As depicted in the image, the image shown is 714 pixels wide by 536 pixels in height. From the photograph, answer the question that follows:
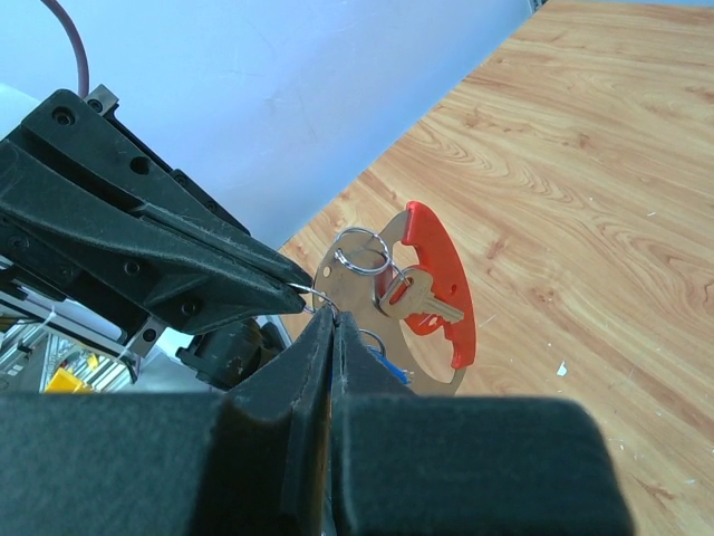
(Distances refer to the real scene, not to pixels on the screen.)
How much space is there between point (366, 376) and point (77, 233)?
0.122 metres

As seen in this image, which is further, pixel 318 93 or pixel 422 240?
pixel 318 93

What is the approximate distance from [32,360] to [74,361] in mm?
247

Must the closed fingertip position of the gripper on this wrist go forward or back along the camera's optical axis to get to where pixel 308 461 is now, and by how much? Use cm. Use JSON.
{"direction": "back", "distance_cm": 8.5}

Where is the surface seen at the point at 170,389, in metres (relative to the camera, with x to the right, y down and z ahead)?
(-0.308, 0.208, 0.726)

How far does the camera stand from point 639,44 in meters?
0.582

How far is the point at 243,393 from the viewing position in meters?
0.079

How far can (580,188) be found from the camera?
20.00 inches

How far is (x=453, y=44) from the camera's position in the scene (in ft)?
2.568

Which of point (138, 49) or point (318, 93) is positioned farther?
point (318, 93)

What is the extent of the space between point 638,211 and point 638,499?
27.9 cm

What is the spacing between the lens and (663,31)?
0.573 metres

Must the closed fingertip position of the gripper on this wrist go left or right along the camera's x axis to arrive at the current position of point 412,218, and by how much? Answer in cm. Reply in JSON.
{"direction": "right", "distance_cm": 3.2}

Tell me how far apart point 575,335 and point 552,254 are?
102mm

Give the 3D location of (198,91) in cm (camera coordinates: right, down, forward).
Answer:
(-23.3, -26.1, 64.7)

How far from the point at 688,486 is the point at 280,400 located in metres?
0.381

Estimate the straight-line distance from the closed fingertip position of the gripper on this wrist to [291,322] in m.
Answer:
0.515

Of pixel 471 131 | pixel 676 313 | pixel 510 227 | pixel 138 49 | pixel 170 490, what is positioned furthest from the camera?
pixel 471 131

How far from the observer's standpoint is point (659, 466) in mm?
331

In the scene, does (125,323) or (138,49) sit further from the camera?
(138,49)

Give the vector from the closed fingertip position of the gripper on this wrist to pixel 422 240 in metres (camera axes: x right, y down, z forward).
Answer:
(0.037, -0.030, 0.043)

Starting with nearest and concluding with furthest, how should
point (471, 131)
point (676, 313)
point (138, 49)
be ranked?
point (676, 313) → point (138, 49) → point (471, 131)

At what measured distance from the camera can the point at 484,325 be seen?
0.478m

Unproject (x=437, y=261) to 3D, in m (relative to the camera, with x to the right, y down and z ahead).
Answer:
(0.038, -0.002, 0.195)

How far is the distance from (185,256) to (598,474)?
0.144 m

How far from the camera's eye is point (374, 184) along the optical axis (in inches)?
28.67

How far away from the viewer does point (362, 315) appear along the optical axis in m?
0.175
